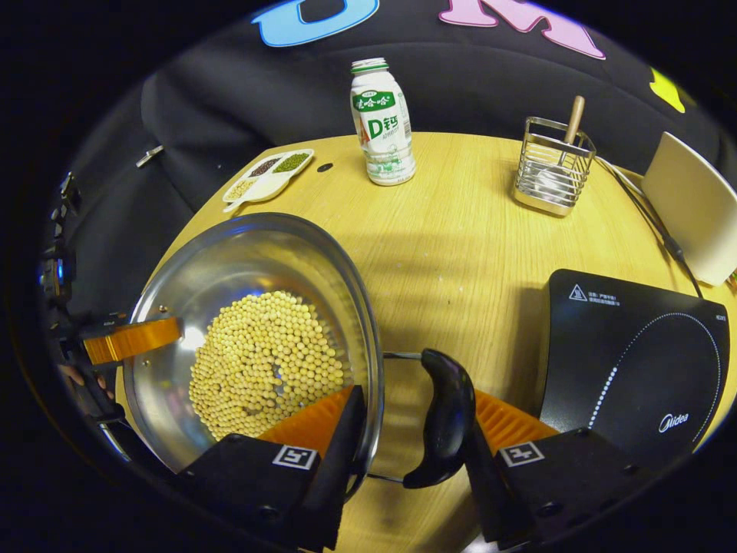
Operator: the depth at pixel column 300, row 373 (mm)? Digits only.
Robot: 181
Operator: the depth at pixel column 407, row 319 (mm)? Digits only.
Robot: 206
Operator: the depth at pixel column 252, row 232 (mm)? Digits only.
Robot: 195
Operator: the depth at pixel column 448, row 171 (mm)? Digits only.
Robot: 304
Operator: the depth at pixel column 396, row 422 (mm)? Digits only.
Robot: 152
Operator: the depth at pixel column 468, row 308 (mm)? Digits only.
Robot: 193
